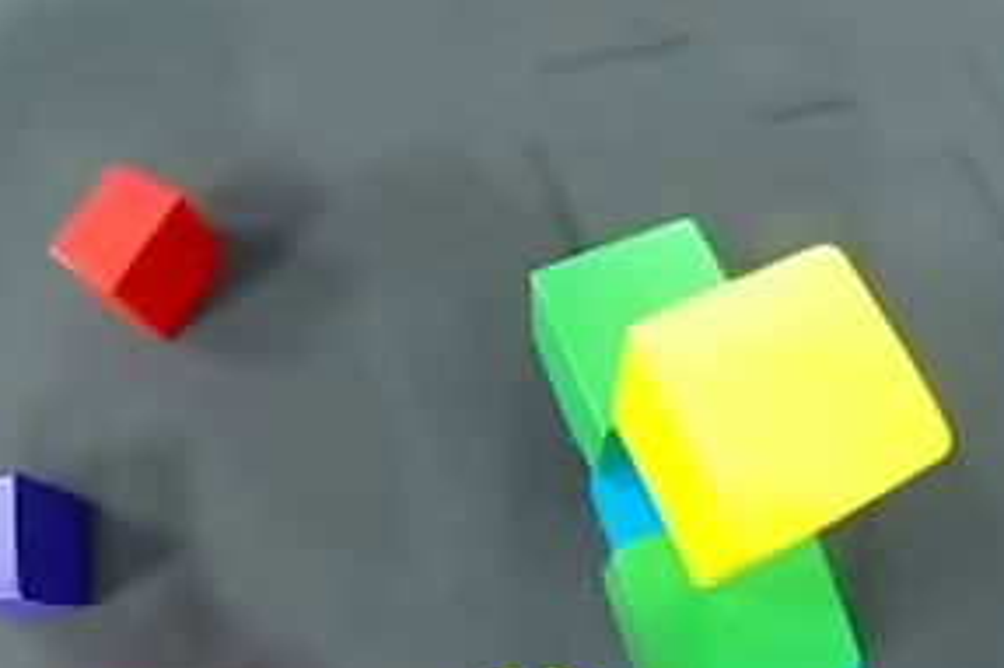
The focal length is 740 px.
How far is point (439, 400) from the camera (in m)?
0.173
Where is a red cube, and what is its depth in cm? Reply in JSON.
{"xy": [134, 243], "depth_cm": 15.4}
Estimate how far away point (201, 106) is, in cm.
20.4
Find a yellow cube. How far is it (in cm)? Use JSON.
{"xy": [771, 403], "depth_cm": 7.9}
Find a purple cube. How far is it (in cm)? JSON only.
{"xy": [12, 533], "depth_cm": 13.1}
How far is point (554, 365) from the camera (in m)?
0.134
